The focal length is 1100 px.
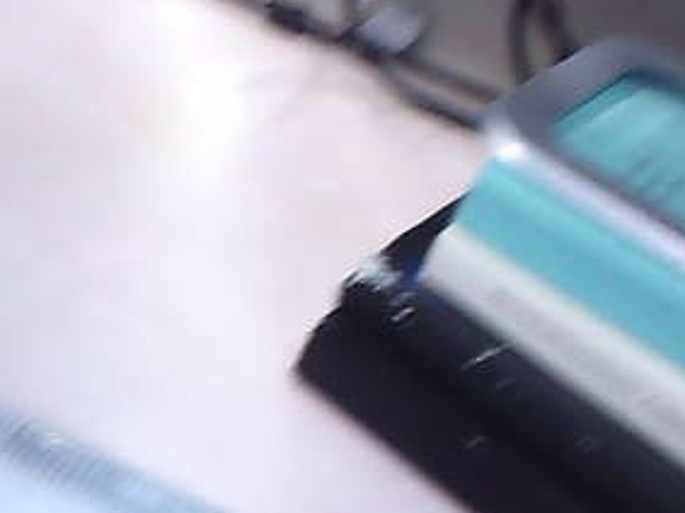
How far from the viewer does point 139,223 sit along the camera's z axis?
1.495 feet

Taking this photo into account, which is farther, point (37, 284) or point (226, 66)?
point (226, 66)

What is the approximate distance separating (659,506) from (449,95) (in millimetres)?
311

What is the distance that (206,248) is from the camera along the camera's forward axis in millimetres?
458

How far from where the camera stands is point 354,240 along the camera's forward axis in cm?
49.3

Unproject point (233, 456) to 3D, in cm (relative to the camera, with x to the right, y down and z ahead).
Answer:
(-3.7, 6.8, 37.0)

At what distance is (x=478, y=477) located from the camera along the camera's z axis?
14.91 inches

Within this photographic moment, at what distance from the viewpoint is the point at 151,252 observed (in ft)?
1.455

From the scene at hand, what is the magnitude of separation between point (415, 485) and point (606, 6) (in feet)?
0.907

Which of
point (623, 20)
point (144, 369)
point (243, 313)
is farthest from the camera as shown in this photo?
point (623, 20)

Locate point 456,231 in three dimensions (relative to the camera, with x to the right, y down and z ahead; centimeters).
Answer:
(4.0, -0.9, 39.4)

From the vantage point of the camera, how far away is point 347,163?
1.783 feet

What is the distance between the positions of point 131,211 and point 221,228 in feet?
0.127

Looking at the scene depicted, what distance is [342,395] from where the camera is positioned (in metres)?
0.400

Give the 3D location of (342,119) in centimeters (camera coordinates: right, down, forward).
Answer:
(0.0, -7.0, 57.7)

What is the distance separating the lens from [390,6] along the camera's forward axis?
63.4 centimetres

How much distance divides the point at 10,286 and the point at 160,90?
6.79 inches

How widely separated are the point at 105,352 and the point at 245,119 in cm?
19.0

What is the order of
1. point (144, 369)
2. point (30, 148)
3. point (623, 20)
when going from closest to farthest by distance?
point (144, 369), point (30, 148), point (623, 20)

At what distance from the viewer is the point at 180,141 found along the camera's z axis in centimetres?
51.5

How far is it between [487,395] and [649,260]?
0.069 m

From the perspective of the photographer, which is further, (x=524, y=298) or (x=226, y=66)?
(x=226, y=66)
